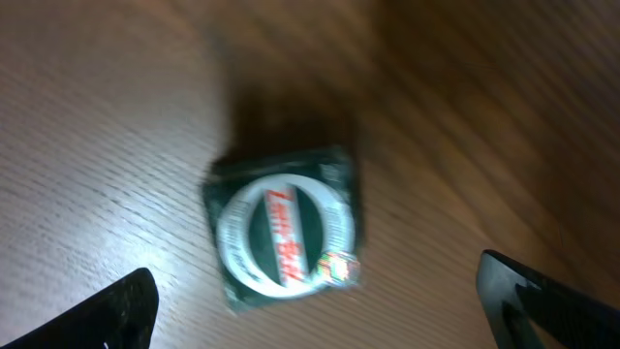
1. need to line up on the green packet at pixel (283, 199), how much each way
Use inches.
left 0.4 inches / up 0.4 inches
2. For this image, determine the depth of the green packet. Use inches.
5.0 inches
